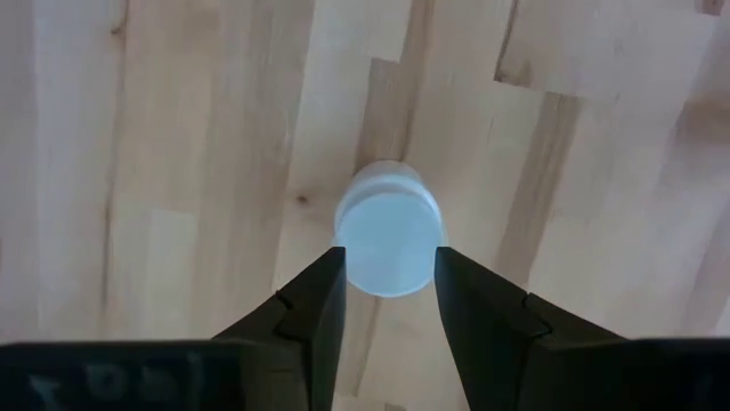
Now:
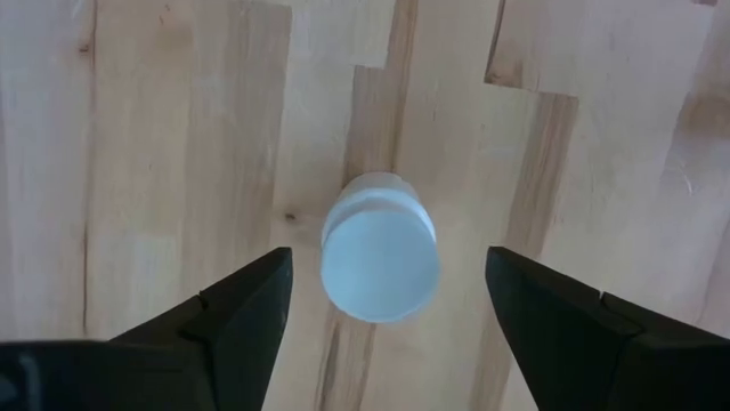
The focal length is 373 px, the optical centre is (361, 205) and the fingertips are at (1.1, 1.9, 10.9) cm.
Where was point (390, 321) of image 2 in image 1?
[396, 296]
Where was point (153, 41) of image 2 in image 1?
[182, 26]
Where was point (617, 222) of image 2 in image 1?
[614, 218]
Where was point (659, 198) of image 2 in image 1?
[655, 198]
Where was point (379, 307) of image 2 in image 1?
[387, 284]
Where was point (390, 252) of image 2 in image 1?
[400, 233]
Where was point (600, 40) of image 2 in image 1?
[606, 44]
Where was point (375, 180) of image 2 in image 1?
[386, 169]
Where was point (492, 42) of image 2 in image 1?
[503, 42]
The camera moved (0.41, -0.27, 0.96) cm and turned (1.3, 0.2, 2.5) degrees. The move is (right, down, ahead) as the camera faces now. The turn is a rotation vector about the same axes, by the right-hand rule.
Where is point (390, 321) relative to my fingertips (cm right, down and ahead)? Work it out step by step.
In image 1: (396, 296)
Lens distortion: small
Corrected for the turn = (396, 296) rotated by (-1.3, -0.2, -2.5) degrees = (399, 303)
Shift in y = 303 - 321 = -18 px
Pixels from centre = 303 - 205 = 98 px
Depth = (focal length * move down - pixels from centre * move ahead) / shift = (373 * (-0.27) - 98 * 0.96) / (-18) = (-100.71 - 94.08) / (-18) = -194.79 / (-18) = 10.8 cm
Right of the camera = (x - centre x) * depth / focal length = (390 - 361) * 10.8 / 373 = 0.8 cm
Down from the camera = (y - centre y) * depth / focal length = (321 - 205) * 10.8 / 373 = 3.4 cm
From the fingertips = (right, down, depth) - fingertips = (0.8, 3.4, 10.8) - (1.1, 1.9, 10.9) = (-0.3, 1.5, -0.1) cm
Is that point where the fingertips would close? maybe
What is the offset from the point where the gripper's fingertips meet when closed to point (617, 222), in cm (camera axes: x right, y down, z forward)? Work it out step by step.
In image 1: (614, 218)
Lens distortion: small
Corrected for the turn = (614, 218) rotated by (-1.3, -0.2, -2.5) degrees = (613, 215)
Shift in y = 215 - 222 = -7 px, too small to triangulate
Depth: about 17.3 cm
Right of the camera = (x - centre x) * depth / focal length = (617 - 361) * 17.3 / 373 = 11.9 cm
Down from the camera = (y - centre y) * depth / focal length = (222 - 205) * 17.3 / 373 = 0.8 cm
From the fingertips = (right, down, depth) - fingertips = (11.9, 0.8, 17.3) - (1.1, 1.9, 10.9) = (10.8, -1.1, 6.4) cm
Is that point where the fingertips would close? no
